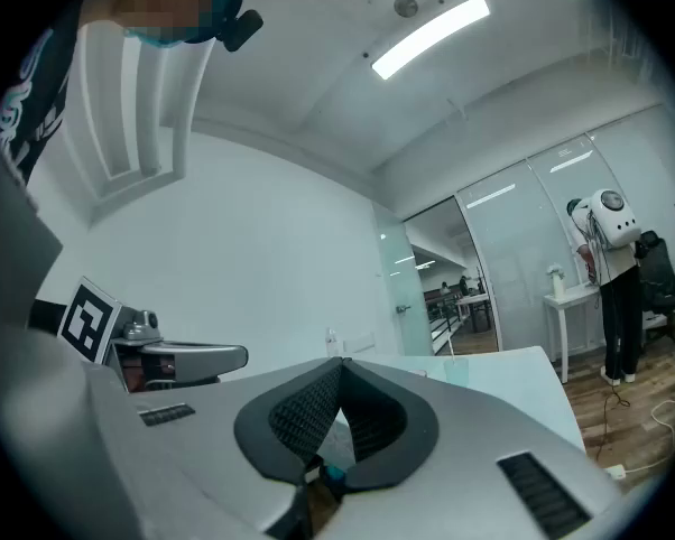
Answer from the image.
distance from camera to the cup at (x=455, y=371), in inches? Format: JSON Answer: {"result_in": 16.0}
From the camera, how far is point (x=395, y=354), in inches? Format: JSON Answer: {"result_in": 62.4}
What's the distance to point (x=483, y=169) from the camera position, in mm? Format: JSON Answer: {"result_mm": 1583}
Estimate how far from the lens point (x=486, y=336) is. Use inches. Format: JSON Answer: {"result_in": 101.6}
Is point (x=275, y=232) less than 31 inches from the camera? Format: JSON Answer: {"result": false}
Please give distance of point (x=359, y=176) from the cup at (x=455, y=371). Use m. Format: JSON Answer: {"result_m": 2.867}
